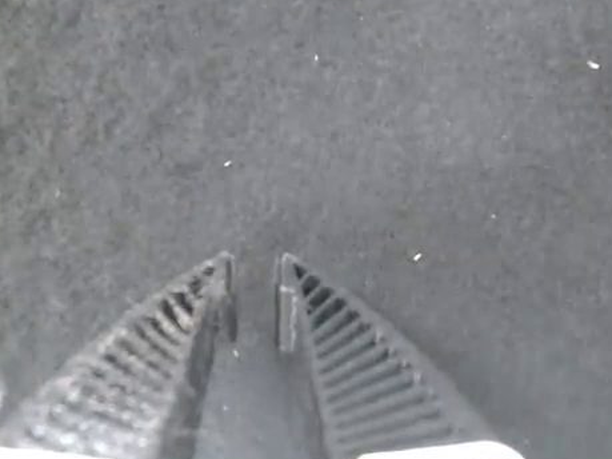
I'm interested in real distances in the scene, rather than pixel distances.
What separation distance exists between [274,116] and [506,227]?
2.36 inches

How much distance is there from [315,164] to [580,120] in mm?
62

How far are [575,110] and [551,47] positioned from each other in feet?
0.05

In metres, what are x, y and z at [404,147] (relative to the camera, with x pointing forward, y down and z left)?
(0.144, -0.019, -0.023)

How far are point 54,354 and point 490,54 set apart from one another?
0.12 meters

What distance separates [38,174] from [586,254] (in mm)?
132

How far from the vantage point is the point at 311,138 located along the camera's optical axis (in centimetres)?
14.2

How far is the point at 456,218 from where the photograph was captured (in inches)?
5.49

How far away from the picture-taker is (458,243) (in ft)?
0.45

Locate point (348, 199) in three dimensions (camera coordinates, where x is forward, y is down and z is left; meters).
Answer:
(0.137, -0.007, -0.010)

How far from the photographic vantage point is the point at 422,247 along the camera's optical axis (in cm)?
13.7

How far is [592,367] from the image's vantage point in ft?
0.47

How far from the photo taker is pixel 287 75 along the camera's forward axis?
5.67 inches

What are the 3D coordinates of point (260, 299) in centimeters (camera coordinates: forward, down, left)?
(13.8, 1.6, 1.0)

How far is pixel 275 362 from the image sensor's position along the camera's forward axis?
13.9cm

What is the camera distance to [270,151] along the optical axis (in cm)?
13.8

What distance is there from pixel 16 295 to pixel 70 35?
0.210 ft

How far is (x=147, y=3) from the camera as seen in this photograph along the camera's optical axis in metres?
0.14
